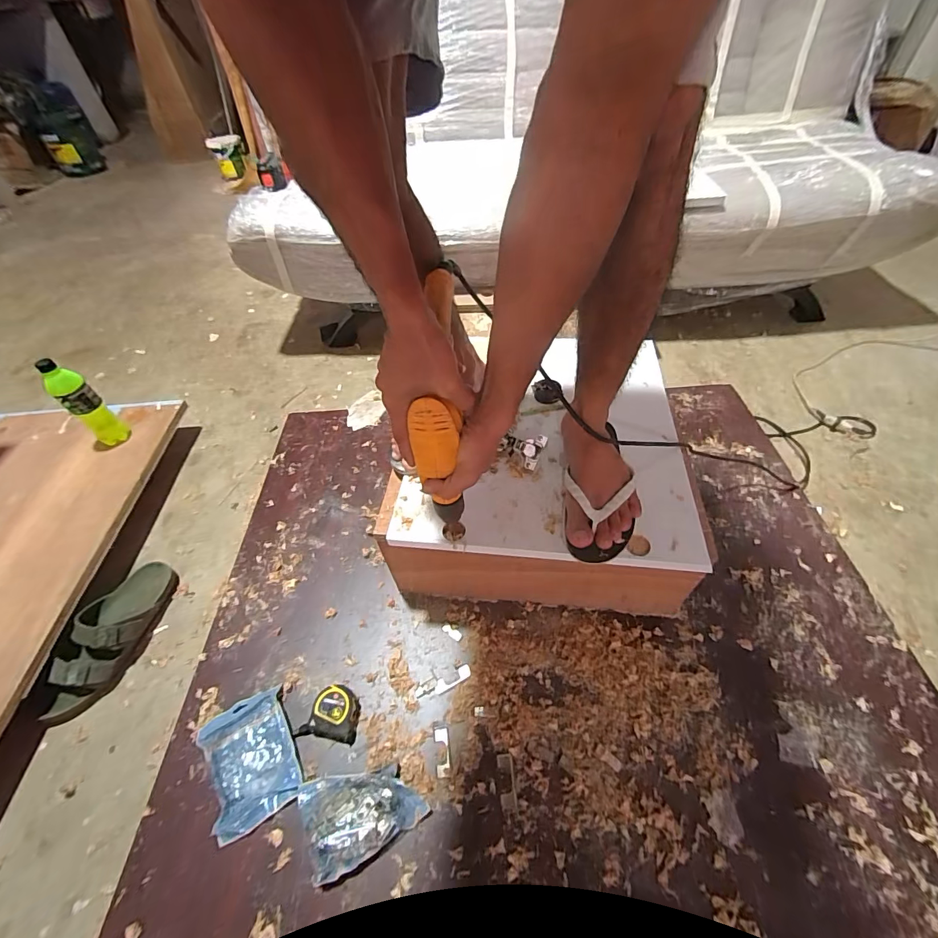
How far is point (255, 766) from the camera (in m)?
0.618
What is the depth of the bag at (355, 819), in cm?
58.7
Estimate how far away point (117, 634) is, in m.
0.724
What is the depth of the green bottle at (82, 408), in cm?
92.6
